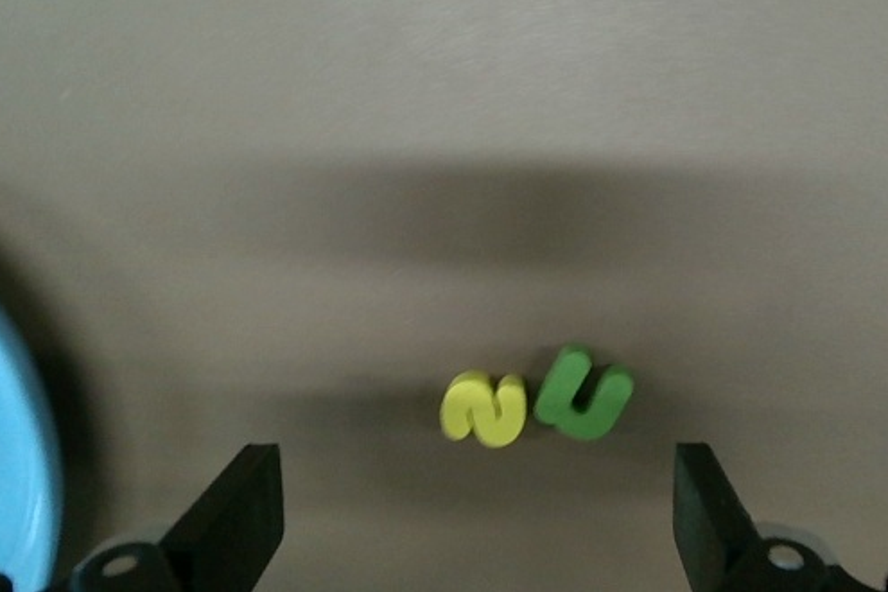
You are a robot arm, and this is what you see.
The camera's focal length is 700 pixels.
Prompt: how far in front of the tool tip is the blue plate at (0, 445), along the approach
Measure in inches.
Response: Around 1.7 inches.

Prompt: lateral offset of the blue plate from the gripper fingers? Measure in inches.
Response: 5.8 inches to the left.

